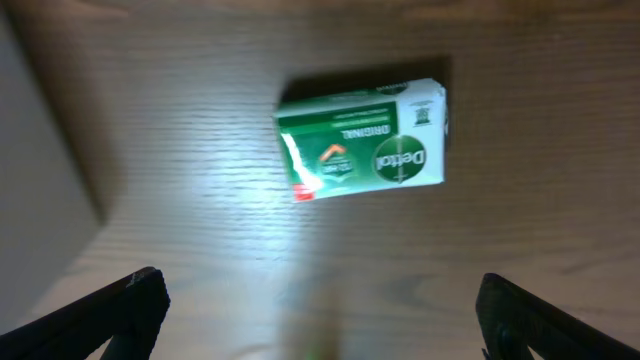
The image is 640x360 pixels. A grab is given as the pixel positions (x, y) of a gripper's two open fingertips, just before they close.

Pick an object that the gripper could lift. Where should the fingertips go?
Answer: [[394, 190], [421, 51]]

